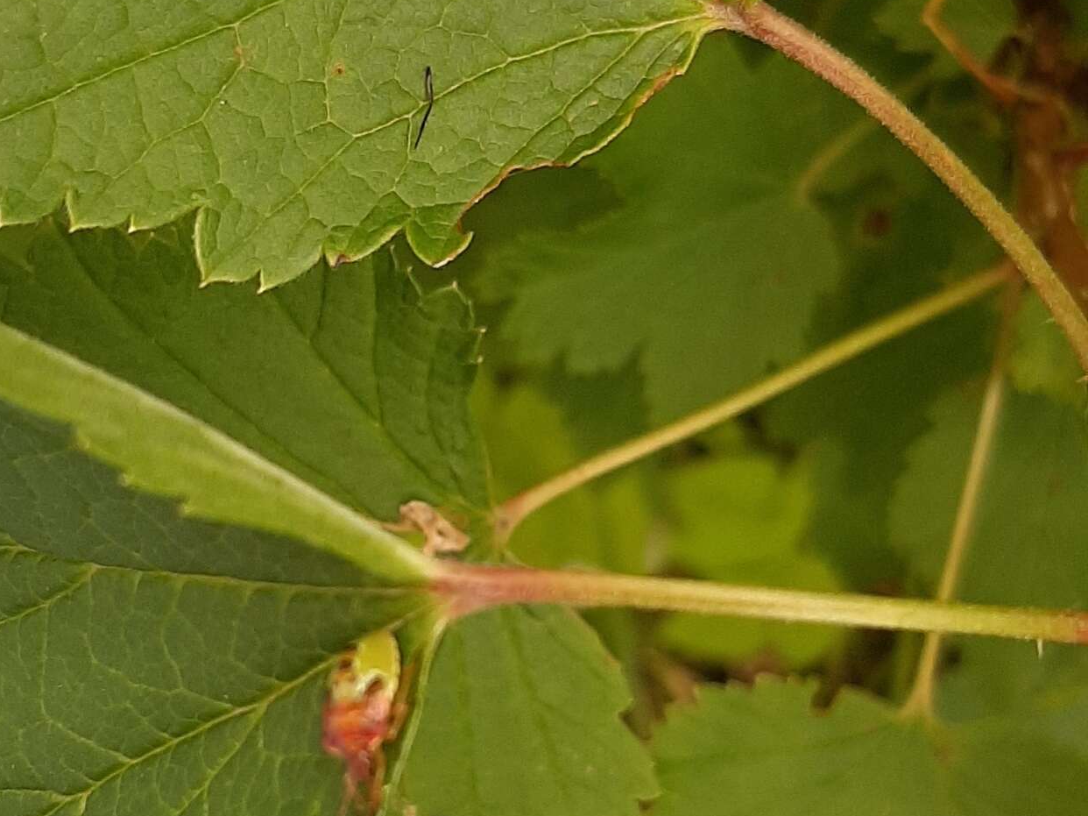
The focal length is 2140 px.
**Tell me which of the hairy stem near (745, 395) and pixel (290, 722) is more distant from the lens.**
The hairy stem near (745, 395) is further.

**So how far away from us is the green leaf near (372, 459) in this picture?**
About 140 mm from the camera.

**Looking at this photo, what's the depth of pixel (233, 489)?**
Estimated at 110 mm.

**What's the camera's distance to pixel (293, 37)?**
Estimated at 123 mm.

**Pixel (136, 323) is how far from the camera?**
Roughly 136 mm from the viewpoint.

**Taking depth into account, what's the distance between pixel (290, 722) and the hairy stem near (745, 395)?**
The distance is about 49 mm.

